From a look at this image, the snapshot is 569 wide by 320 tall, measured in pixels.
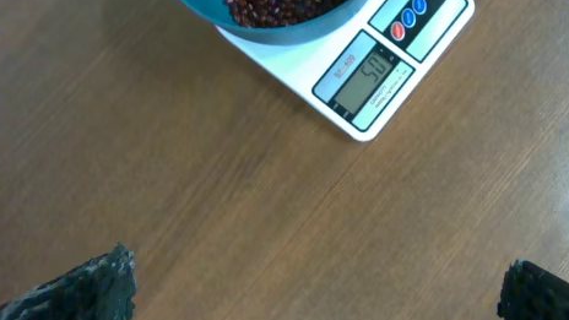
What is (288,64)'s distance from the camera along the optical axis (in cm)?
32.4

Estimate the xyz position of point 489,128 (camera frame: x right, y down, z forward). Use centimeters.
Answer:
(16.4, -2.5, 30.3)

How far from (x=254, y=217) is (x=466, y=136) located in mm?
184

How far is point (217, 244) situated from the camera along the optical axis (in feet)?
1.107

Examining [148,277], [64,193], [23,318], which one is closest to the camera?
[23,318]

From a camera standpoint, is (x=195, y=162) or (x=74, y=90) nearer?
(x=195, y=162)

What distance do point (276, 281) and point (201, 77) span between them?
0.188 meters

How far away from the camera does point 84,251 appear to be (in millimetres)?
363

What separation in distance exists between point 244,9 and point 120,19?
0.487ft

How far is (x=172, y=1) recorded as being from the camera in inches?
15.17

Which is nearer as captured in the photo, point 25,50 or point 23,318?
point 23,318

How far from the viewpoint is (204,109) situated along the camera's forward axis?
0.359m

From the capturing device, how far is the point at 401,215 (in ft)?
1.011

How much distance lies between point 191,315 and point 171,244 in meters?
0.059

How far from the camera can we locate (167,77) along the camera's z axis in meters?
0.373

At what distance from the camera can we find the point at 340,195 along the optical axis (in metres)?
0.321

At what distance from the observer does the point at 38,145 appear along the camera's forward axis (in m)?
0.391

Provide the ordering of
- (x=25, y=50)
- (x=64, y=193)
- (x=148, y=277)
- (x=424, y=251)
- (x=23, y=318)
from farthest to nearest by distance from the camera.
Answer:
(x=25, y=50) > (x=64, y=193) > (x=148, y=277) > (x=424, y=251) > (x=23, y=318)

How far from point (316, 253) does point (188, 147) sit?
14.3 centimetres

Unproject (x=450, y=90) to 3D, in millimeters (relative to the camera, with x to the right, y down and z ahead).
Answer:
(137, -58, 314)

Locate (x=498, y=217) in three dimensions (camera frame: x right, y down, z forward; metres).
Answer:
(0.164, 0.044, 0.292)

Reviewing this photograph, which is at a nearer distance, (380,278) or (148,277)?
(380,278)

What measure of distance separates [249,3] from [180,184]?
0.533 ft
